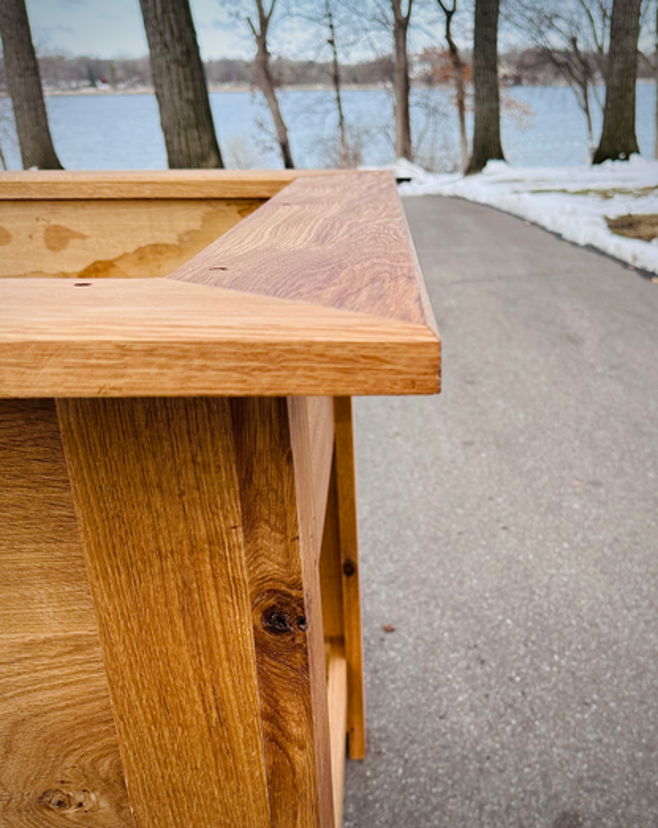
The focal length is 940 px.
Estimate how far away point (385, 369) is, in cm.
93.9
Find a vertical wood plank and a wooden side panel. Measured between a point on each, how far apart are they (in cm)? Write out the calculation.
Vertical wood plank: at (285, 603), depth ~ 116.9 cm
Wooden side panel: at (171, 605), depth ~ 115.9 cm
Difference across the image ~ 14.0 cm
Depth difference = 116.9 - 115.9 = 1.0 cm
Distance = sqrt(difference across the image**2 + depth difference**2) = sqrt(14.0**2 + 1.0**2) = 14.0 cm
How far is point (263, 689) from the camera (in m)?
1.204
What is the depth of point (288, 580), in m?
1.161
